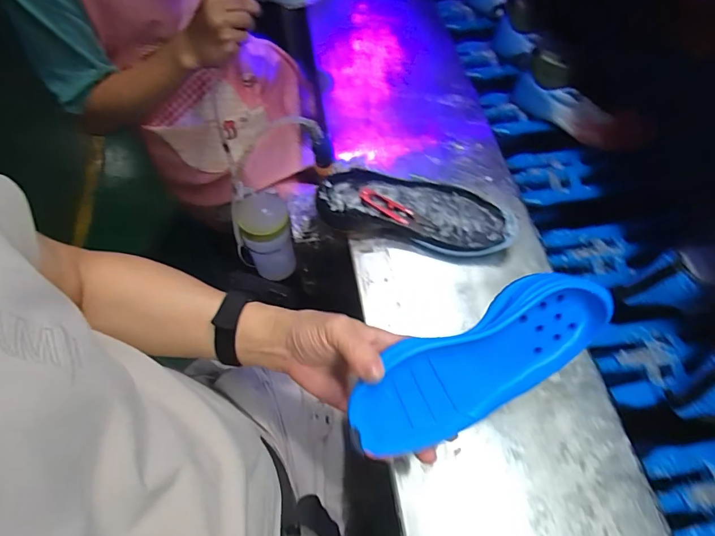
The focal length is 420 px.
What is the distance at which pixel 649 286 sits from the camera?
483mm

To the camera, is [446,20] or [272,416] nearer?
[272,416]

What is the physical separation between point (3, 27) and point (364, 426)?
71.9cm

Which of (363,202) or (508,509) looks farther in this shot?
(363,202)

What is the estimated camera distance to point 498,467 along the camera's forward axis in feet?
1.329

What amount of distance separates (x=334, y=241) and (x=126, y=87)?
0.376 metres

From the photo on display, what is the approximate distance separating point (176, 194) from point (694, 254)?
0.833 meters

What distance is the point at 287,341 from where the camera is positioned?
15.25 inches

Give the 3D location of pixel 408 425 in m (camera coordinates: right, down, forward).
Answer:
(0.041, 0.129, 0.344)

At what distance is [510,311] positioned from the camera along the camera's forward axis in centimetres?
34.5

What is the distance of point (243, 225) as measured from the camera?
593mm

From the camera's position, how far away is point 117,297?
397mm

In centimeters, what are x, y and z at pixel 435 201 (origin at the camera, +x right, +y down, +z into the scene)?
(10.0, -8.6, 54.4)

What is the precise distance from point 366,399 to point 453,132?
1.474 feet

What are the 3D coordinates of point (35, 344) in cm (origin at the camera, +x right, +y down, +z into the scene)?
(-17.3, 4.1, 22.7)

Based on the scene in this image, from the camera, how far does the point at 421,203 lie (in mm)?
543

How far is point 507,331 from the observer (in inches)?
14.00

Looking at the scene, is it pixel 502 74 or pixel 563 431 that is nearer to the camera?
pixel 563 431

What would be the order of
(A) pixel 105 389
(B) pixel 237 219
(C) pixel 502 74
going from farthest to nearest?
(C) pixel 502 74
(B) pixel 237 219
(A) pixel 105 389

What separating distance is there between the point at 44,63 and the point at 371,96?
0.474m

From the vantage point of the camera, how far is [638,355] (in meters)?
0.491

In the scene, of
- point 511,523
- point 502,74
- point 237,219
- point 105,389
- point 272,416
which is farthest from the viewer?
point 502,74
